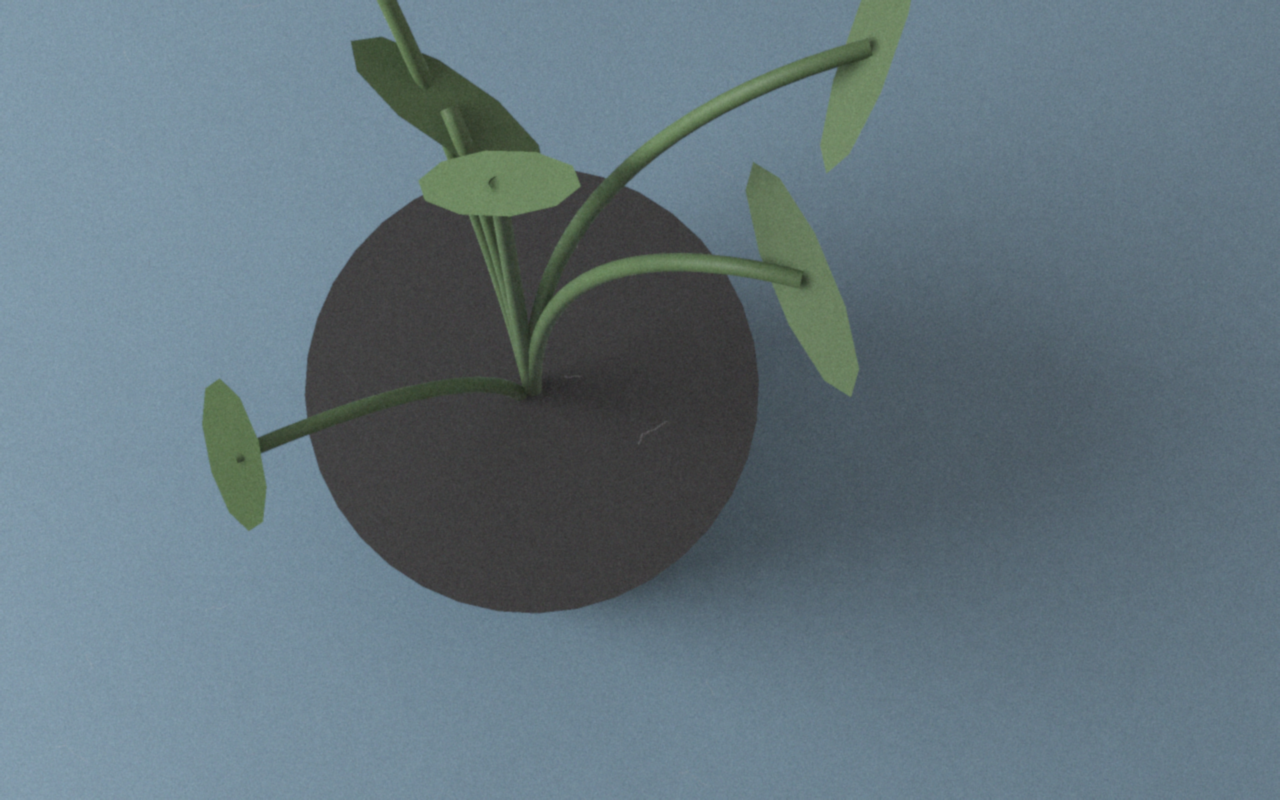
Give the depth of the point at (358, 511) relative to the camera.
1.23 m or so.
The point at (666, 304) — depth?
Its depth is about 1.24 m.
What's the depth of the point at (1145, 499) in this frame?
Close to 1.34 m.
Estimate the distance that separates the point at (358, 511) and the point at (666, 304).
Roughly 0.10 m in a straight line.
Using depth, how far is the point at (660, 727) from the point at (1145, 499)?
About 0.15 m, straight-line.
